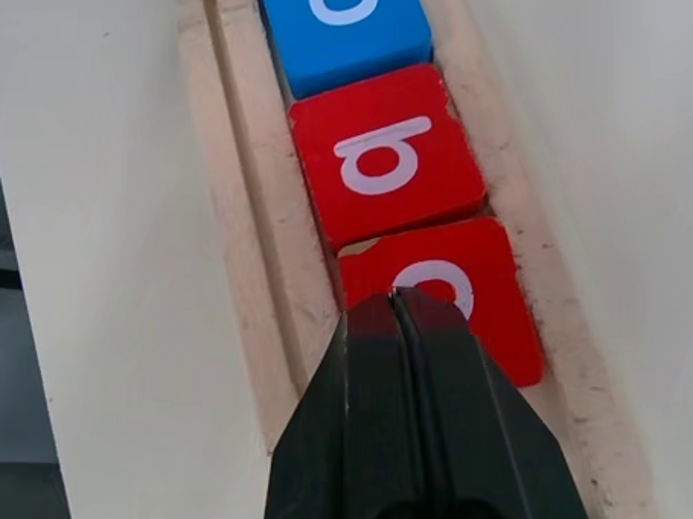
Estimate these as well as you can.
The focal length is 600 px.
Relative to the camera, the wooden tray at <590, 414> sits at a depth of 4.2in.
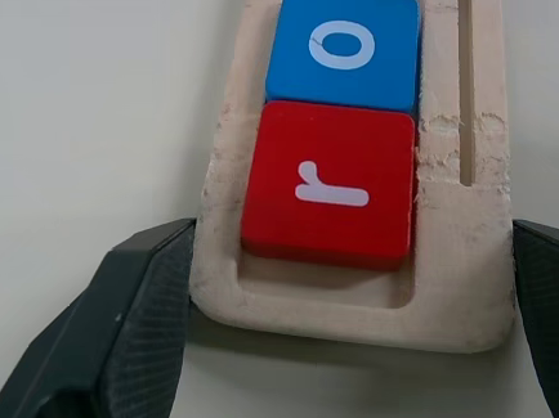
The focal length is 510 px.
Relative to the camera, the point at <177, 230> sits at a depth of 3.6in.
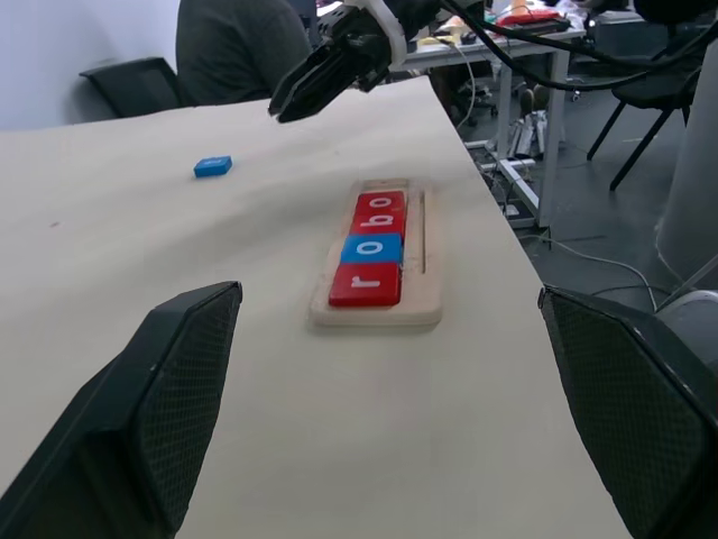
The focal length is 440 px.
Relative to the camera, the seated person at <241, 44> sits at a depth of 41.7in.
